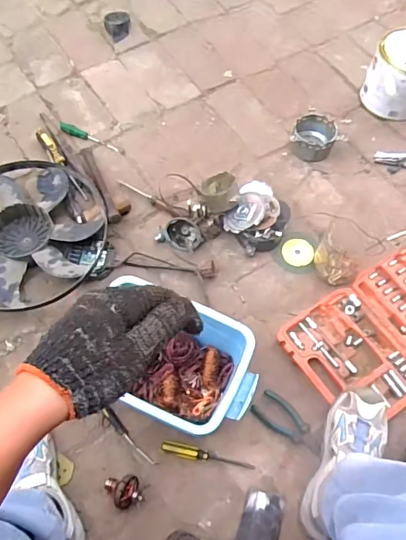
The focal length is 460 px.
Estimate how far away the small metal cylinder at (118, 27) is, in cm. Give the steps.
Endpoints: (117, 11), (117, 42)
True size ~ 8.6 cm
Apparent size = 42 - 11 = 31 px
Distance = focal length * true size / apparent size = 460 * 8.6 / 31 = 127.6 cm
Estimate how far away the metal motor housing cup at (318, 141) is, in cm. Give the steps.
Endpoints: (289, 137), (341, 137)
True size ~ 12.4 cm
Apparent size = 341 - 289 = 52 px
Distance = focal length * true size / apparent size = 460 * 12.4 / 52 = 109.7 cm
